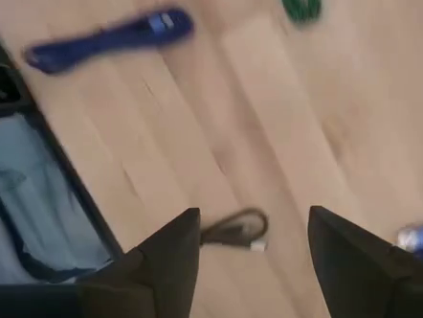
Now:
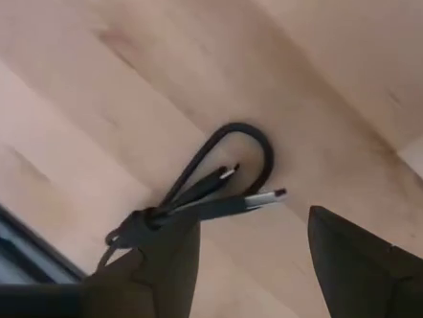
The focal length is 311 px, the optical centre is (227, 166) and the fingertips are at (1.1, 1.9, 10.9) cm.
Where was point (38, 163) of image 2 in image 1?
[139, 187]
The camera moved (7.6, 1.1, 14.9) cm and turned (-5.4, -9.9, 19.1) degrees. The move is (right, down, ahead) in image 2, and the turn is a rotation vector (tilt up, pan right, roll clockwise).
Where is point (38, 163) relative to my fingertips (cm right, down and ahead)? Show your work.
In image 1: (139, 187)
Lens distortion: small
Without the rotation = (139, 187) rotated by (5.4, 9.9, -19.1) degrees = (201, 176)
Shift in x = 201 - 38 = 163 px
Pixels from centre = 201 - 227 = -26 px
Depth = (focal length * move right - pixels from centre * move ahead) / shift = (311 * 7.6 - (-26) * 14.9) / 163 = (2363.6 - (-387.4)) / 163 = 2751 / 163 = 16.9 cm
Right of the camera = (x - centre x) * depth / focal length = (38 - 227) * 16.9 / 311 = -10.3 cm
Down from the camera = (y - centre y) * depth / focal length = (163 - 166) * 16.9 / 311 = -0.2 cm
From the fingertips = (right, down, depth) - fingertips = (-10.3, -0.2, 16.9) - (1.1, 1.9, 10.9) = (-11.4, -2.1, 6.0) cm
Between the fingers? no
